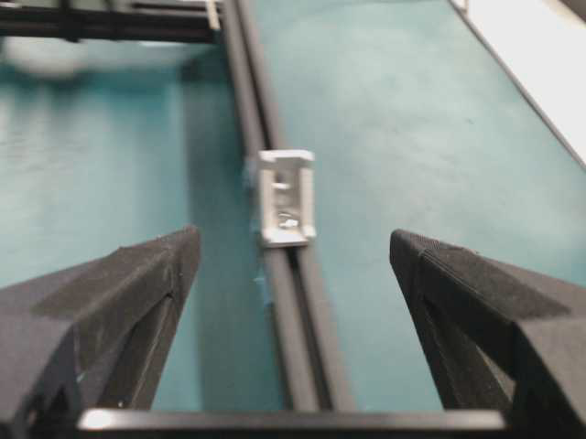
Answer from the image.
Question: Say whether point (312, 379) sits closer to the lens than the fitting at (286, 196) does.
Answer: yes

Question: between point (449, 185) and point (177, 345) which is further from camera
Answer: Point (449, 185) is further.

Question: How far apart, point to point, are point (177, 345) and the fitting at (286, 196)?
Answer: About 7.5 centimetres.

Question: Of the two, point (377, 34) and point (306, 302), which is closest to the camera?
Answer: Point (306, 302), by the look of it.

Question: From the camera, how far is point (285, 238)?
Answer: Looks like 23.1 centimetres.

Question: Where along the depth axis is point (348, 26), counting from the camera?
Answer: The depth is 45.2 centimetres.

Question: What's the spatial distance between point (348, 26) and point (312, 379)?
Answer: Approximately 33.1 centimetres.

